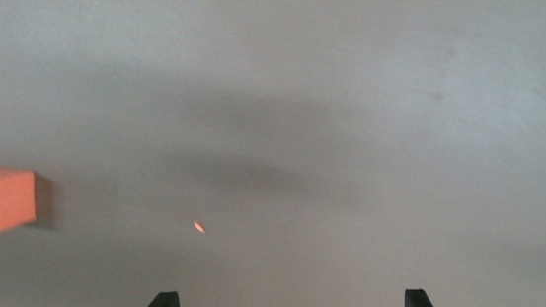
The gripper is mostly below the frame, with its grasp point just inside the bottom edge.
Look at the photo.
Operator: Give the fingertip-relative position of the orange block at (x=16, y=182), gripper frame. A rough figure will do.
Robot: Left: 334 mm, up: 1 mm and forward: 276 mm
